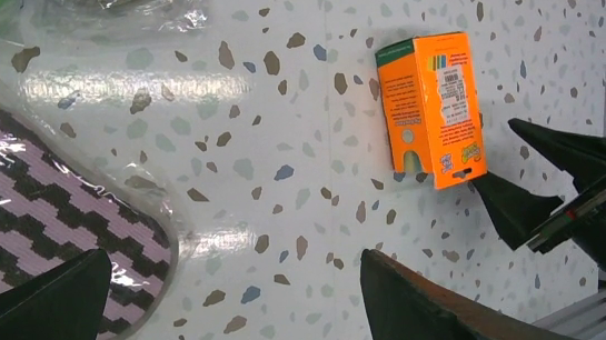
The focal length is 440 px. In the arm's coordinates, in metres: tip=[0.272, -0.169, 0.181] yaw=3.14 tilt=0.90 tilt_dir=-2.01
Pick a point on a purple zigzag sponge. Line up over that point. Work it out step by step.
Purple zigzag sponge: at (17, 216)
Where the gripper would land: (146, 218)
Offset right in the image ≈ -0.066 m
Offset up in the image ≈ 0.005 m
Image right, in the arm's axes = (cos(yaw), sin(yaw)) = (cos(3.14), sin(3.14)) = (-1.000, 0.002)
Image up, in the arm's axes = (-sin(yaw), cos(yaw)) = (-0.002, -1.000)
Move = offset right × image right + offset up × image up = -0.066 × (-1.000, 0.002) + 0.005 × (-0.002, -1.000) = (0.066, -0.005) m
New position = tip + move = (0.272, -0.169) + (0.066, -0.005) = (0.338, -0.174) m
Distance to move = √(0.066² + (-0.005)²) = 0.066 m
Lined up before the move (within 0.02 m)? 0.066 ≥ 0.02, so no
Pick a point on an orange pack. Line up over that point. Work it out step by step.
Orange pack: at (430, 110)
Where the gripper would land: (146, 218)
Offset right in the image ≈ 0.244 m
Offset up in the image ≈ 0.076 m
Image right, in the arm's axes = (cos(yaw), sin(yaw)) = (cos(3.14), sin(3.14)) = (-1.000, 0.002)
Image up, in the arm's axes = (-sin(yaw), cos(yaw)) = (-0.002, -1.000)
Move = offset right × image right + offset up × image up = 0.244 × (-1.000, 0.002) + 0.076 × (-0.002, -1.000) = (-0.244, -0.076) m
New position = tip + move = (0.272, -0.169) + (-0.244, -0.076) = (0.028, -0.245) m
Distance to move = √((-0.244)² + (-0.076)²) = 0.256 m
Lined up before the move (within 0.02 m)? 0.256 ≥ 0.02, so no
